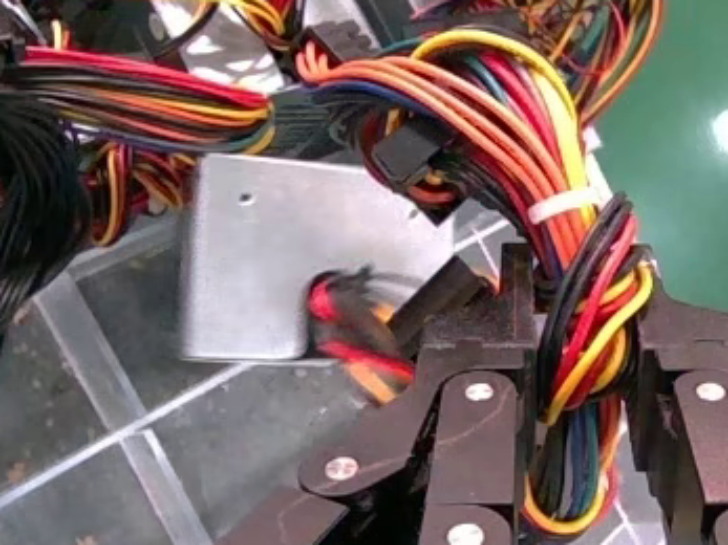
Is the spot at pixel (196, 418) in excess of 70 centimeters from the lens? nope
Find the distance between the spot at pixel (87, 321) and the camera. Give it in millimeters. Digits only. 440
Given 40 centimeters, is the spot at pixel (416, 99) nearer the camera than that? yep
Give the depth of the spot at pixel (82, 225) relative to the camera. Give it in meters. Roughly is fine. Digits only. 0.30
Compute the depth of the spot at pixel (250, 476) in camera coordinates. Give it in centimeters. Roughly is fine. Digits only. 46
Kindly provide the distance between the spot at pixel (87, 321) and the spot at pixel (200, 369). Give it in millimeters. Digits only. 56
